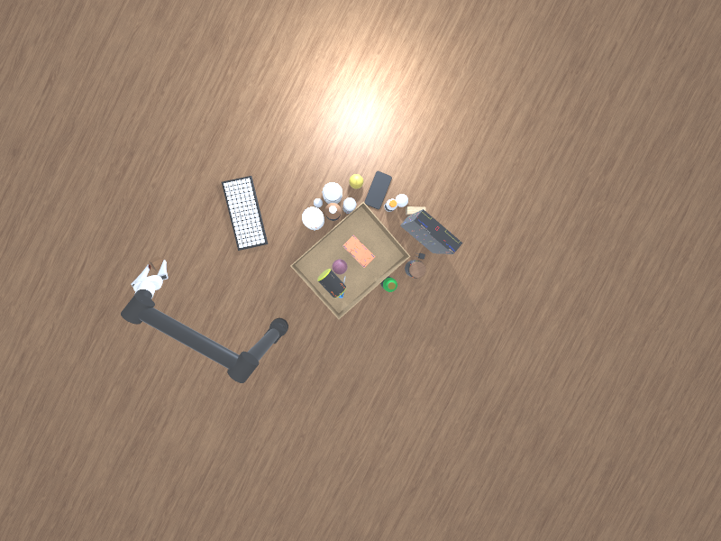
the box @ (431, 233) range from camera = 1.33 m.
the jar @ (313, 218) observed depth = 1.45 m.
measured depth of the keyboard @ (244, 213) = 1.56 m.
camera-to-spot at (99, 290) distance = 1.55 m.
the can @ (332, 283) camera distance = 1.50 m.
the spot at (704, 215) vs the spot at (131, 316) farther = The spot at (704, 215).
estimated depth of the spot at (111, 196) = 1.53 m.
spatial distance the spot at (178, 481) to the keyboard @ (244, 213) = 1.23 m.
